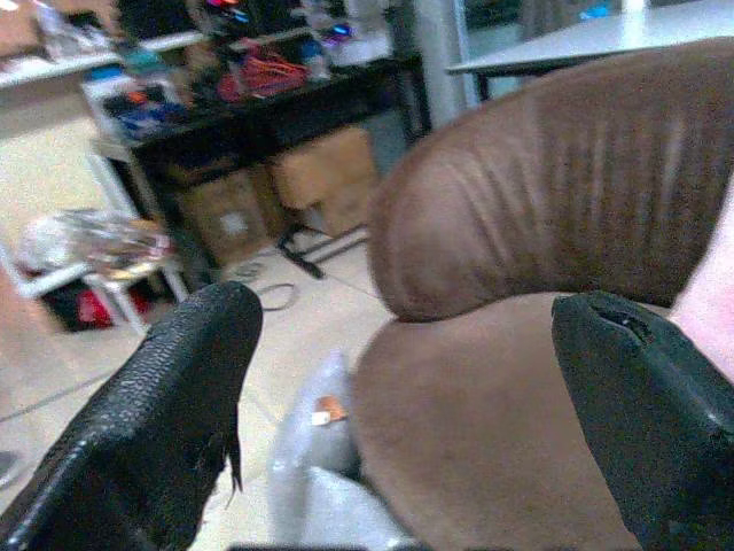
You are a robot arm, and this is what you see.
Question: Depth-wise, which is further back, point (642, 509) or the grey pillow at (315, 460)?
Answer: The grey pillow at (315, 460)

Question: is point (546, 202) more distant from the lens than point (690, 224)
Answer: Yes

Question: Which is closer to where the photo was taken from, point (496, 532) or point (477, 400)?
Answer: Point (496, 532)

